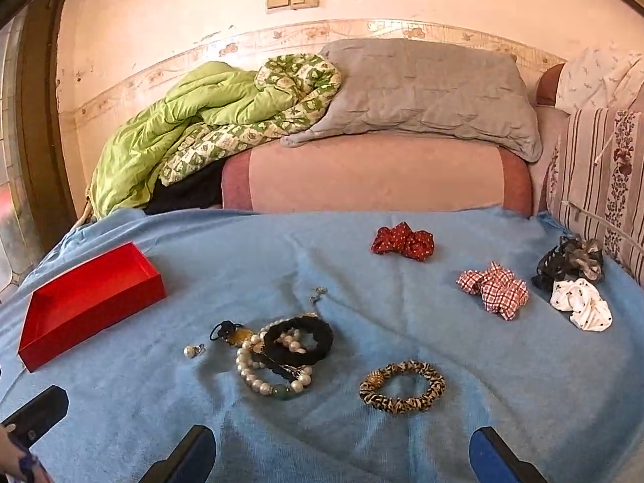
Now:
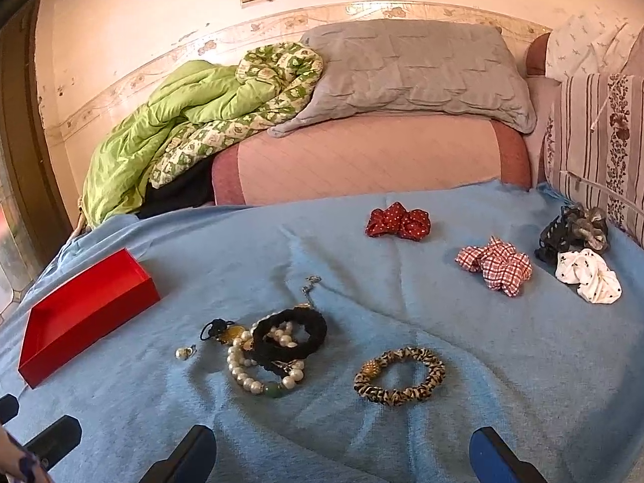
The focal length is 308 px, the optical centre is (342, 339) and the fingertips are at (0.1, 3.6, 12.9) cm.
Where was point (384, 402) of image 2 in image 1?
[388, 410]
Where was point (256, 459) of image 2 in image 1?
[265, 456]
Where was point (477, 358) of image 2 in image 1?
[473, 375]
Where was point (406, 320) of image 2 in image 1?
[408, 336]
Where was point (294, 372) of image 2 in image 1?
[302, 376]
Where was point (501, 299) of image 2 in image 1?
[497, 322]
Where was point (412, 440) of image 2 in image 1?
[413, 446]
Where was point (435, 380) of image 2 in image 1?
[435, 393]
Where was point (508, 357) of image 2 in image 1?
[501, 376]
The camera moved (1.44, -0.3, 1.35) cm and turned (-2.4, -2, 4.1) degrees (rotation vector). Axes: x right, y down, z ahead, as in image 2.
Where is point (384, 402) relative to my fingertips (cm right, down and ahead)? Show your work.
Match in image 1: (388, 410)
Lens distortion: small
With the camera's turn undone = (388, 410) rotated by (2.4, 2, -4.1) degrees = (403, 393)
Disparity in x = 403 − 384 = 19 px
Pixels from centre = 403 − 342 = 61 px
Depth = (focal length × move right − pixels from centre × move ahead) ÷ disparity = (308 × 1.44 − 61 × 1.35) ÷ 19 = (443.52 − 82.35) ÷ 19 = 361.17 ÷ 19 = 19.0 cm
Right of the camera = (x − centre x) × depth ÷ focal length = (384 − 342) × 19.0 ÷ 308 = 2.6 cm
Down from the camera = (y − centre y) × depth ÷ focal length = (402 − 339) × 19.0 ÷ 308 = 3.9 cm
Offset = (right, down, depth) − fingertips = (2.6, 3.9, 19.0) − (0.1, 3.6, 12.9) = (2.5, 0.3, 6.1) cm
Between the fingers? no
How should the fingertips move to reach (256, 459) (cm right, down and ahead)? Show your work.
Match in image 1: (265, 456)
Lens distortion: too large to triangulate
Depth by eye ≈ 17.3 cm
Right of the camera ≈ -5.3 cm
Down from the camera ≈ 7.4 cm
Offset = (right, down, depth) − fingertips = (-5.3, 7.4, 17.3) − (0.1, 3.6, 12.9) = (-5.4, 3.8, 4.4) cm
Between the fingers? no
